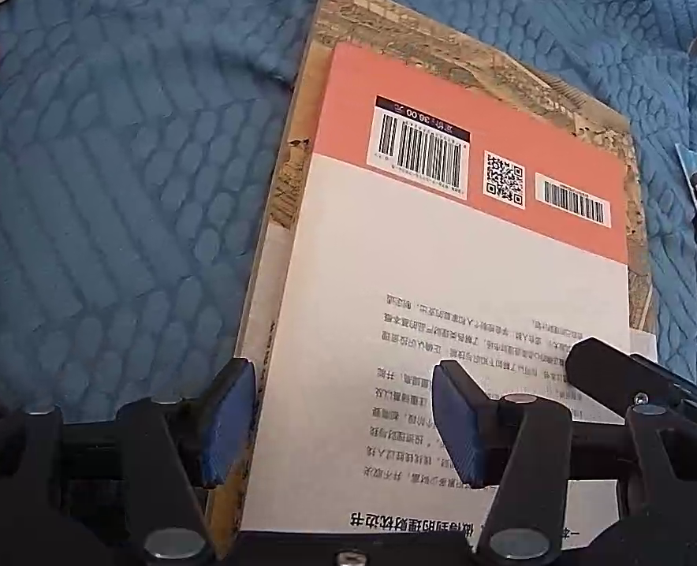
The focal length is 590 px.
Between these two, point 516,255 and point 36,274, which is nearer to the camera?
point 36,274

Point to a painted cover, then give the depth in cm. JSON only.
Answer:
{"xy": [353, 10], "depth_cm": 24.7}

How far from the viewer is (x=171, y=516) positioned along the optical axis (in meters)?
0.068

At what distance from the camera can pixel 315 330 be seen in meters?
0.185

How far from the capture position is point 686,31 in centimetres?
34.8

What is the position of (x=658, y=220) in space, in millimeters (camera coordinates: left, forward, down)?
(-172, 294, -32)

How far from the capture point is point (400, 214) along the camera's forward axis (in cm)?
20.6

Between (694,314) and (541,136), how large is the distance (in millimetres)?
138

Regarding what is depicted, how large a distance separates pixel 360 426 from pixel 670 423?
10.5 centimetres

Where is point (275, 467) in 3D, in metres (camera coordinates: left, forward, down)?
(0.021, 0.165, 0.054)

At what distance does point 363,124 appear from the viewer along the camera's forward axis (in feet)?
0.699

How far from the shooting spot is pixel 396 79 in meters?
0.225

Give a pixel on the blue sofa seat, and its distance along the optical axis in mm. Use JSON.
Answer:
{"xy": [117, 168], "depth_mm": 192}

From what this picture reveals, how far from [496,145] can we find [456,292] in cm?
7.2

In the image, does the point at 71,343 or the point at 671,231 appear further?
the point at 671,231

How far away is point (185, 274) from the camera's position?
0.192 metres

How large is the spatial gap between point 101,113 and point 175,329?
0.084 metres

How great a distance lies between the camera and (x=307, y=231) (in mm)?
193

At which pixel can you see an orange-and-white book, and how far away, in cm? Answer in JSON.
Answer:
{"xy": [471, 239], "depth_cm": 21.5}

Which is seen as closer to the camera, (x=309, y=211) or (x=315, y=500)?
(x=315, y=500)
